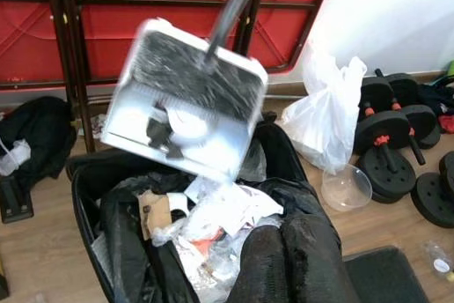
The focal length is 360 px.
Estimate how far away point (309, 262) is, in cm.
7.2
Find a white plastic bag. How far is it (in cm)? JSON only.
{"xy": [332, 115], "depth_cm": 113.4}
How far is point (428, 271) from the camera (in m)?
1.116
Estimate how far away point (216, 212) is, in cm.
79.3
